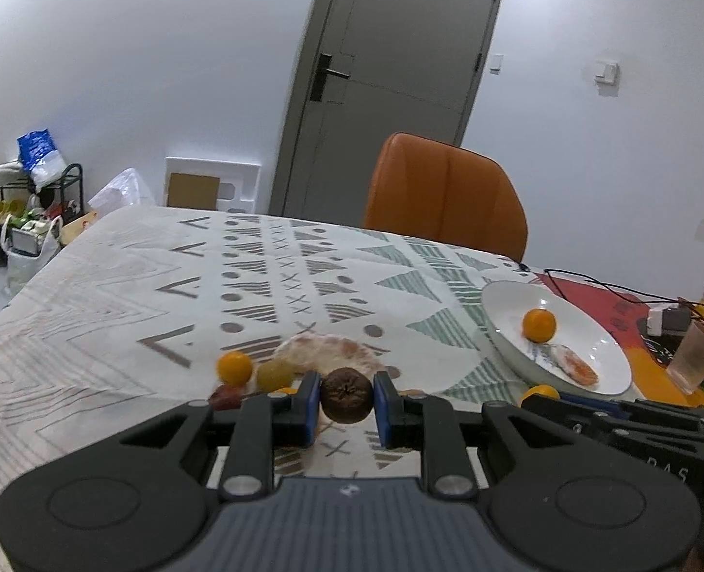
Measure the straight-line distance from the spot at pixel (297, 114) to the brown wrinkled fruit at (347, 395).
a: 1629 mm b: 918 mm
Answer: a
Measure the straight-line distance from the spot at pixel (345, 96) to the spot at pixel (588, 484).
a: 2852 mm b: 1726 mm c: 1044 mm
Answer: b
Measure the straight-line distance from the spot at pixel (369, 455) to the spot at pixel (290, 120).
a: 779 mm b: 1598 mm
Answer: b
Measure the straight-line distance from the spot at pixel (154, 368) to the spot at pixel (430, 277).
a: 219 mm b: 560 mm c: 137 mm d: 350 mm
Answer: d
